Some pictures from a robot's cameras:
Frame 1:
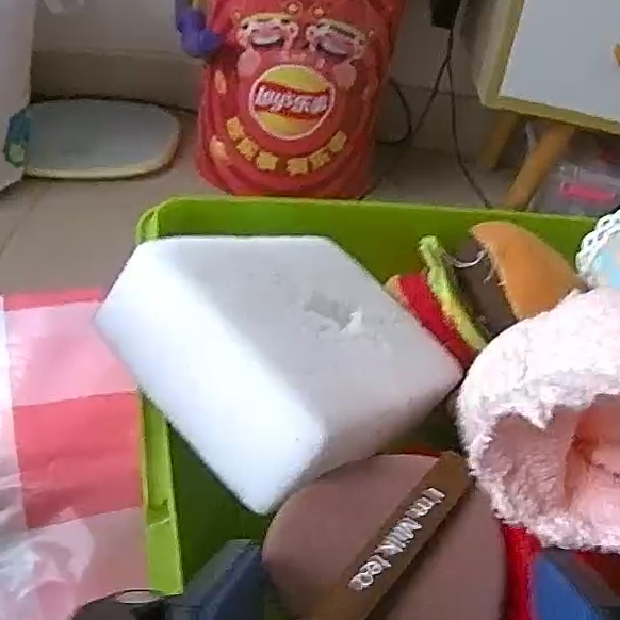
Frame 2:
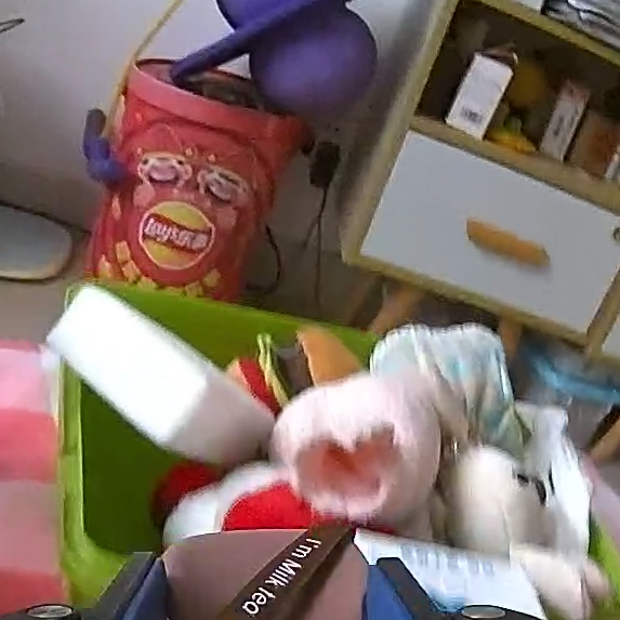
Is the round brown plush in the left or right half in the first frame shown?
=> Right.
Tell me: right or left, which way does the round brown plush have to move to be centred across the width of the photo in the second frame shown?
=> Right.
